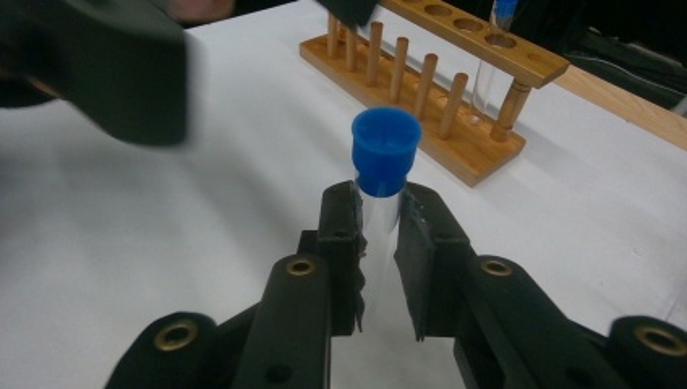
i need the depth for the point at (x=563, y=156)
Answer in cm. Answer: 30.3 centimetres
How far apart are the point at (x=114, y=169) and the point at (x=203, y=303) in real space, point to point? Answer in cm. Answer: 14.4 centimetres
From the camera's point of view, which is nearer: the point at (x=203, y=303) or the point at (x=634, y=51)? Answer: the point at (x=203, y=303)
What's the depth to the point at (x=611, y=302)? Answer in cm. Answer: 21.8 centimetres
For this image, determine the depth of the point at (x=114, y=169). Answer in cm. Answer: 27.3 centimetres
